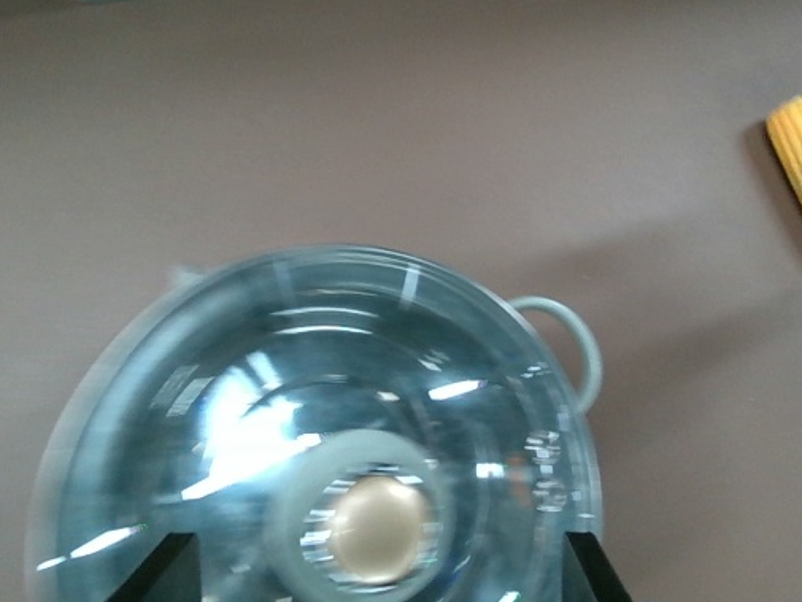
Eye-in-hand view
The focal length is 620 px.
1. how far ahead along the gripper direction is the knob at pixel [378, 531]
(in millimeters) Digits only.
41
